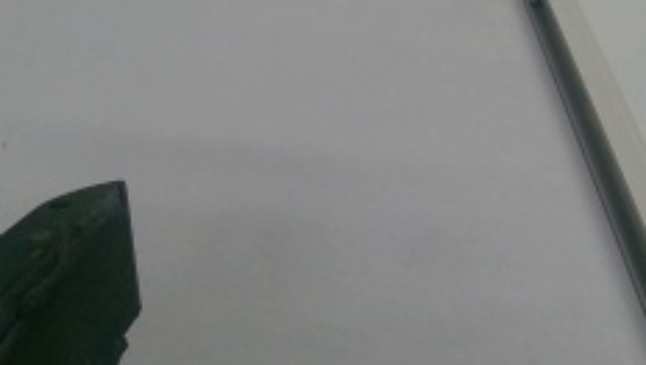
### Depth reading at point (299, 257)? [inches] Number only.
6.7

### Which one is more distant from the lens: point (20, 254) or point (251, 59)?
point (251, 59)

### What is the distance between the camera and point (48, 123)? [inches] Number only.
7.2

